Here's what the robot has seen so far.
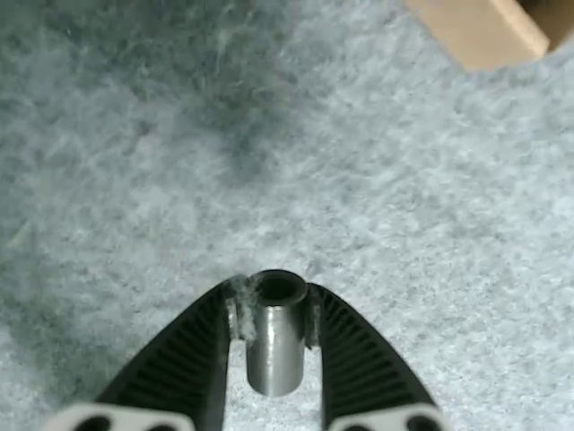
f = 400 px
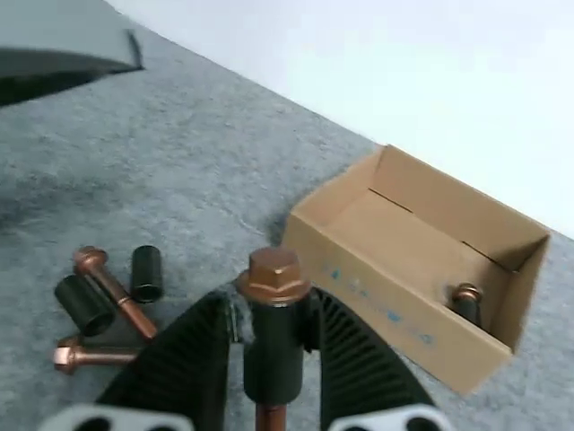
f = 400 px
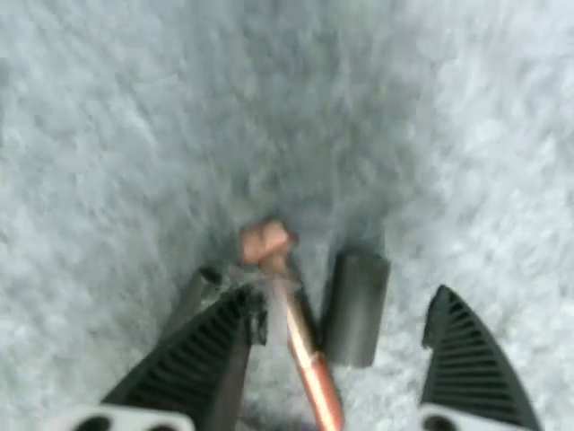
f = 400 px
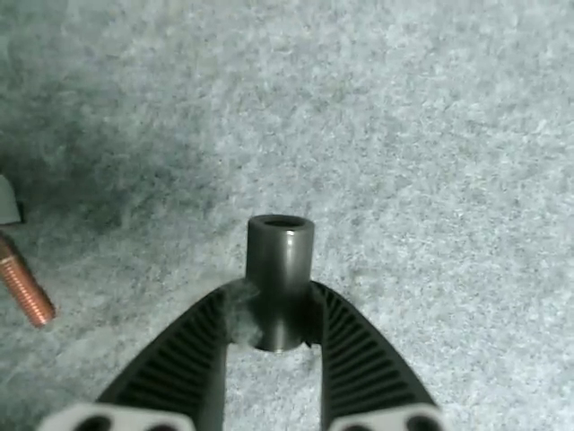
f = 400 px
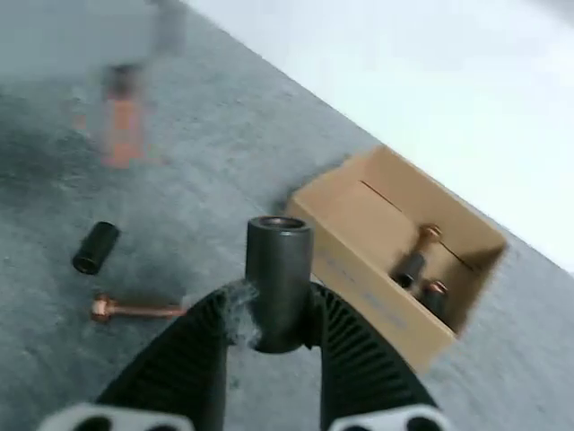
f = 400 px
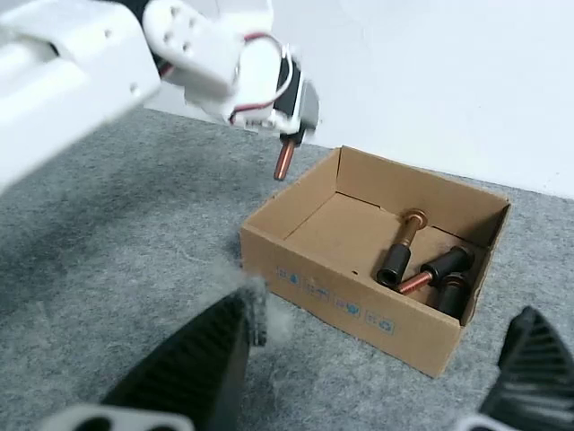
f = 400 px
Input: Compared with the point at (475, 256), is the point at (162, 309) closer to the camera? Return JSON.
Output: {"estimate": true}
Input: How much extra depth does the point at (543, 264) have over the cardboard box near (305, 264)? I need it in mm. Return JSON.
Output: {"estimate_mm": 90}
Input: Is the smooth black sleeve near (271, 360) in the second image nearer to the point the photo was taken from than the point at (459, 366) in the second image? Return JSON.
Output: {"estimate": true}
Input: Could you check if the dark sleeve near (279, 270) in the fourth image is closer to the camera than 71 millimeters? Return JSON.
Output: {"estimate": false}
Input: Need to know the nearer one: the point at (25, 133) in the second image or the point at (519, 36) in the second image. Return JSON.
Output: {"estimate": "point at (25, 133) in the second image"}
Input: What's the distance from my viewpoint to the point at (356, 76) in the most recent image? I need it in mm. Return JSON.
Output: {"estimate_mm": 467}
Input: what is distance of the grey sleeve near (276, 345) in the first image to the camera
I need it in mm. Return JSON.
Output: {"estimate_mm": 116}
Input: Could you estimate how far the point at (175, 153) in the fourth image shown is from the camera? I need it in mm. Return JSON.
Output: {"estimate_mm": 181}
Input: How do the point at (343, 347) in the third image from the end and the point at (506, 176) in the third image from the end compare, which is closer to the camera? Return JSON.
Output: {"estimate": "point at (343, 347) in the third image from the end"}
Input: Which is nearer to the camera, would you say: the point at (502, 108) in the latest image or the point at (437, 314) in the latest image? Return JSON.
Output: {"estimate": "point at (437, 314) in the latest image"}
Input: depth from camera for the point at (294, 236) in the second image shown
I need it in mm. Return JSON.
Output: {"estimate_mm": 280}
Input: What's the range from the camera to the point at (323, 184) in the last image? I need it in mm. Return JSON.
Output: {"estimate_mm": 404}
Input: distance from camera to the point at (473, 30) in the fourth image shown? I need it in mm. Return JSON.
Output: {"estimate_mm": 213}
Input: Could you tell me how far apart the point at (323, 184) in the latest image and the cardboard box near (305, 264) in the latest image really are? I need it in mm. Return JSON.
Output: {"estimate_mm": 156}
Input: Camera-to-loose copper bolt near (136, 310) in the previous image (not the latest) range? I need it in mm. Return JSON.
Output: {"estimate_mm": 256}
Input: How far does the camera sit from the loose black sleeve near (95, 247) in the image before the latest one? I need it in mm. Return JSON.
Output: {"estimate_mm": 271}
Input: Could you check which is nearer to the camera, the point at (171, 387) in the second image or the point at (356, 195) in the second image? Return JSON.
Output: {"estimate": "point at (171, 387) in the second image"}
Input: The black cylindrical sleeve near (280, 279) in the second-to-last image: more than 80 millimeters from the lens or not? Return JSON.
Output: {"estimate": true}
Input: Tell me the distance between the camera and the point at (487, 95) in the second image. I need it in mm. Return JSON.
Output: {"estimate_mm": 437}
